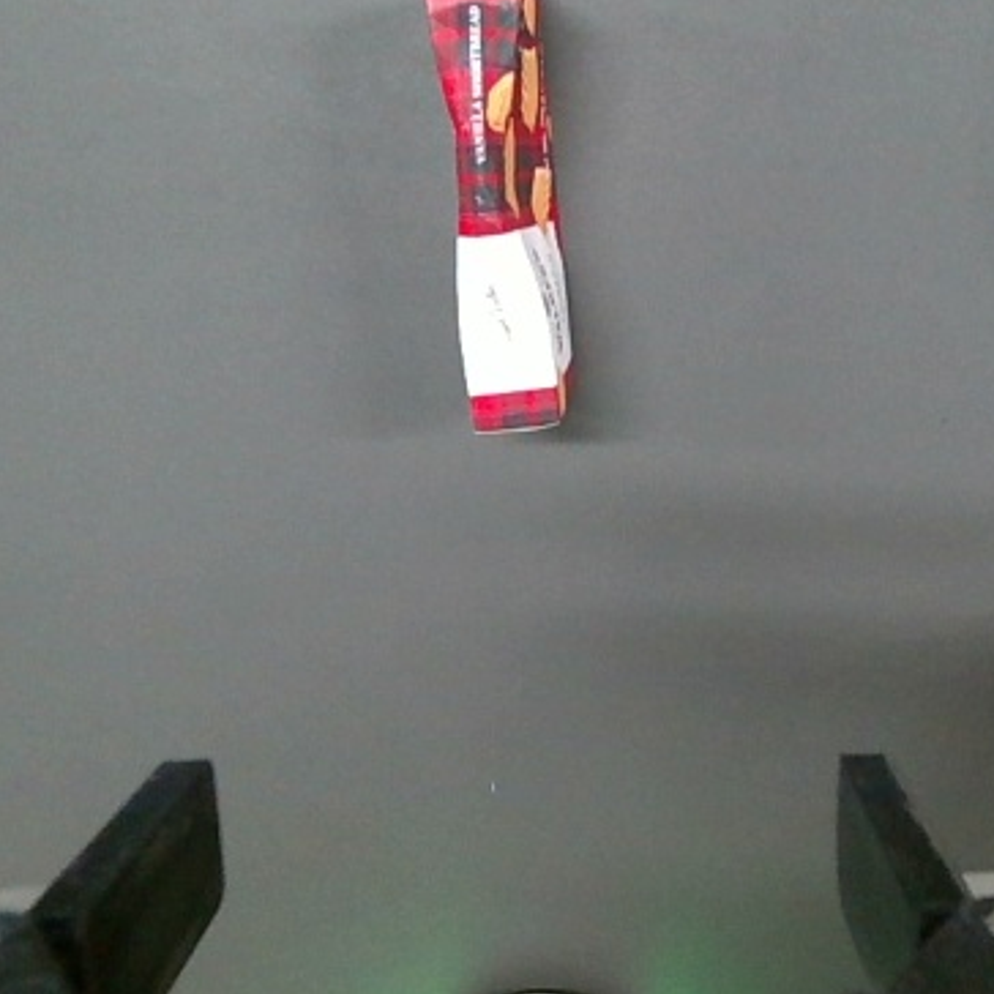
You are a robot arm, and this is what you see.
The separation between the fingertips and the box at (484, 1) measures 36.4 centimetres.
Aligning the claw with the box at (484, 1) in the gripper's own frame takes 3.3 centimetres left and 18.0 centimetres up.
